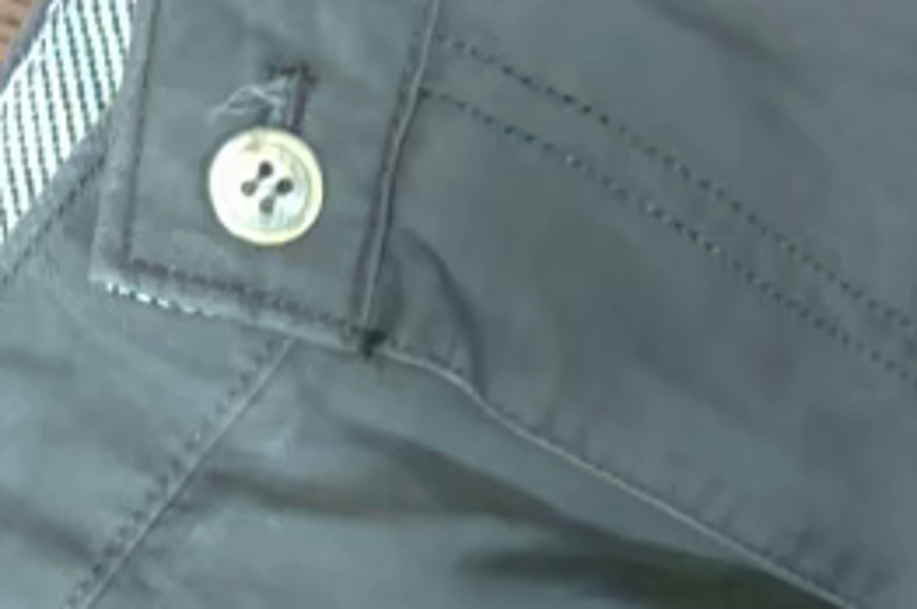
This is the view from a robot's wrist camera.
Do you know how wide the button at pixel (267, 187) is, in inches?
About 0.6 inches
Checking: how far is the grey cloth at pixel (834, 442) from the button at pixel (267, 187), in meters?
About 0.099 meters
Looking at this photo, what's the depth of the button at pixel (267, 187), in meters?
About 0.156 meters
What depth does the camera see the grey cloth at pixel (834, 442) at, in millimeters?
About 184 millimeters
